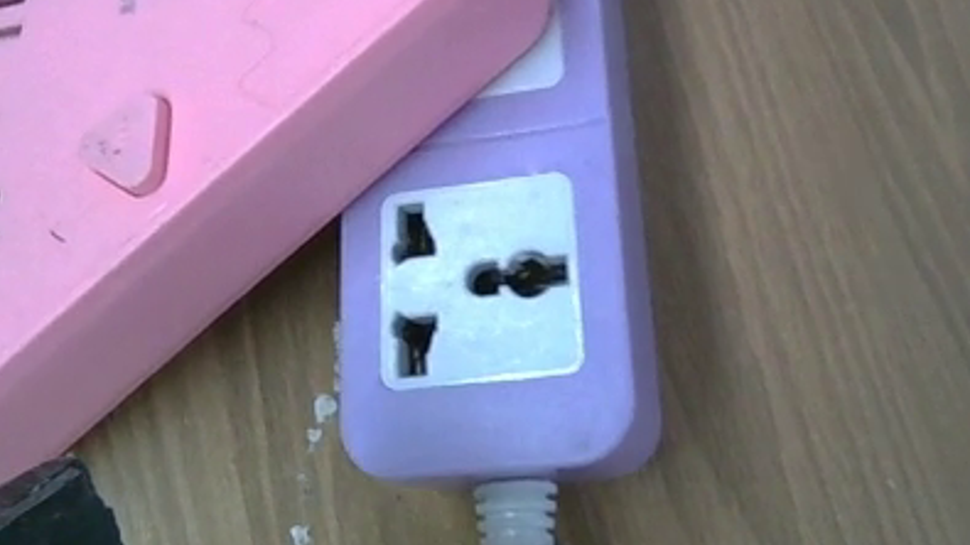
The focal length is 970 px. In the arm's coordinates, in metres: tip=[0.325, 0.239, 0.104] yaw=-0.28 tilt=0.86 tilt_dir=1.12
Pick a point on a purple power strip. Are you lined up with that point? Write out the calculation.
Purple power strip: at (497, 313)
Spot straight below the gripper: (490, 534)
Offset right in the picture ~ -0.001 m
Offset up in the picture ~ 0.033 m
Picture right, in the arm's axes = (cos(yaw), sin(yaw)) = (cos(-0.28), sin(-0.28)) = (0.961, -0.276)
Picture up, in the arm's axes = (-sin(yaw), cos(yaw)) = (0.276, 0.961)
Move = offset right * picture right + offset up * picture up = -0.001 * (0.961, -0.276) + 0.033 * (0.276, 0.961) = (0.008, 0.032) m
Target = tip + move = (0.325, 0.239) + (0.008, 0.032) = (0.333, 0.271) m
Distance to move = sqrt(0.008**2 + 0.032**2) = 0.033 m
Lined up (within 0.02 m)? 0.033 >= 0.02, so no
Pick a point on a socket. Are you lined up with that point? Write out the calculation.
Socket: at (170, 18)
Spot straight below the gripper: (490, 534)
Offset right in the picture ~ -0.055 m
Offset up in the picture ~ 0.075 m
Picture right, in the arm's axes = (cos(yaw), sin(yaw)) = (cos(-0.28), sin(-0.28)) = (0.961, -0.276)
Picture up, in the arm's axes = (-sin(yaw), cos(yaw)) = (0.276, 0.961)
Move = offset right * picture right + offset up * picture up = -0.055 * (0.961, -0.276) + 0.075 * (0.276, 0.961) = (-0.032, 0.087) m
Target = tip + move = (0.325, 0.239) + (-0.032, 0.087) = (0.293, 0.326) m
Distance to move = sqrt((-0.032)**2 + 0.087**2) = 0.093 m
Lined up (within 0.02 m)? 0.093 >= 0.02, so no
